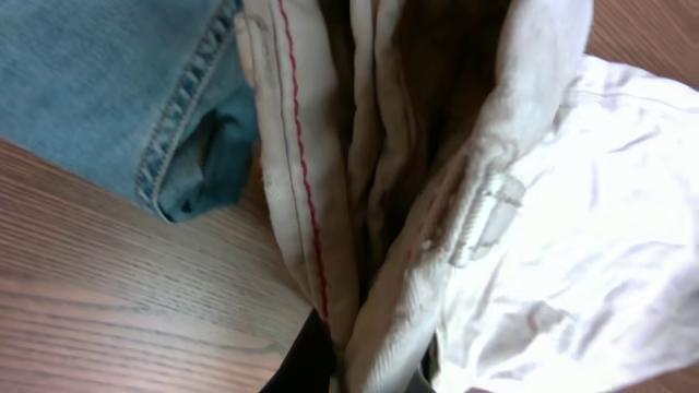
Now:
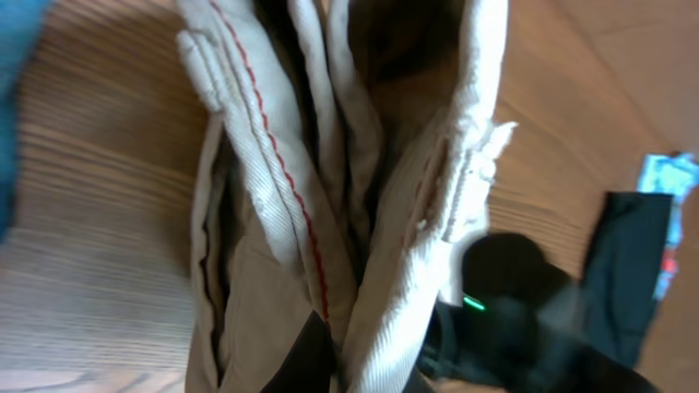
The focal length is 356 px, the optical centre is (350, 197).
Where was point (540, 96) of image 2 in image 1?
out of view
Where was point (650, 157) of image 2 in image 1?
out of view
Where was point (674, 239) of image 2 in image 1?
out of view
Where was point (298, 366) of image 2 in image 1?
on the gripper
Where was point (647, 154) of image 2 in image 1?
out of view
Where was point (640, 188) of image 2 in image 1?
out of view
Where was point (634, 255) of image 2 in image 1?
out of view
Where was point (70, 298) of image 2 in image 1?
[274, 267]
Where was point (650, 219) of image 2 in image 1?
out of view
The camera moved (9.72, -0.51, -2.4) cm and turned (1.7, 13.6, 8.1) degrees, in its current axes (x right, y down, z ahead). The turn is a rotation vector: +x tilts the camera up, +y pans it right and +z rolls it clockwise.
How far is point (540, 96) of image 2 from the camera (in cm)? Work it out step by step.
Same point in image 1: out of view, so can't triangulate
Estimated depth: about 48.9 cm
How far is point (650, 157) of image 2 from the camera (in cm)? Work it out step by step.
Same point in image 1: out of view, so can't triangulate
Estimated depth: about 71.6 cm
